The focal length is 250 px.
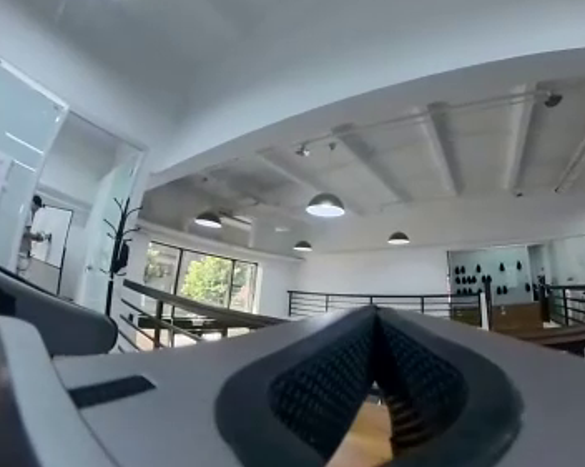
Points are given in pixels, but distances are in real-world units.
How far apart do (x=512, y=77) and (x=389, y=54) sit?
75.7 cm

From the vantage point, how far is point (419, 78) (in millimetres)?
1040

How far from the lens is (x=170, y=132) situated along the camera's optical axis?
3.236 meters

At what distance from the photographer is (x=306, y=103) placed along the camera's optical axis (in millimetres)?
1563

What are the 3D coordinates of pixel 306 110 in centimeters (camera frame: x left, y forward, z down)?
(-5.8, 154.1, -79.1)

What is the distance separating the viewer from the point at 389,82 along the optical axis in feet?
3.791

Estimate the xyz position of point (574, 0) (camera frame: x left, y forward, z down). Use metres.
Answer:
(-1.469, 0.429, -1.311)

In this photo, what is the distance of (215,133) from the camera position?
2308 millimetres

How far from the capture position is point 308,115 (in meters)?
1.572

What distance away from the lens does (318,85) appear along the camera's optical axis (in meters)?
1.545

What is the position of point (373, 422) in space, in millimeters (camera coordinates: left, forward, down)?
(-204, 697, 606)

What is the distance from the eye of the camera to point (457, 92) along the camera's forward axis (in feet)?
3.408

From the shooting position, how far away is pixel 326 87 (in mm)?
1483
